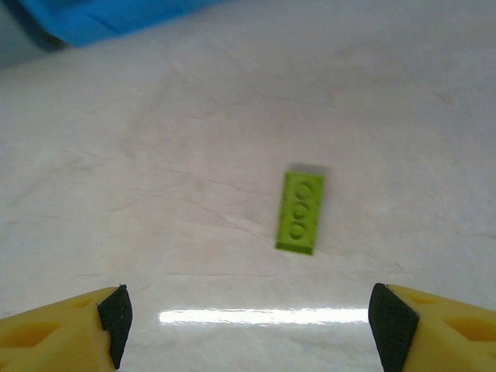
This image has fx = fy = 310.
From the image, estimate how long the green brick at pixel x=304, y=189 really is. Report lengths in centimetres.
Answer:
6.3 centimetres.
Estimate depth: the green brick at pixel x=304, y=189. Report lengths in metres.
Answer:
0.243 metres.
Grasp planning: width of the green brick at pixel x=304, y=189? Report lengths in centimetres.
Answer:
3.1 centimetres.
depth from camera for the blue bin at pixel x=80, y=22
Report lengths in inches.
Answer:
9.6 inches.
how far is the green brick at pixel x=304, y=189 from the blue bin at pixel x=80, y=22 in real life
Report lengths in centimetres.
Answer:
22.5 centimetres.
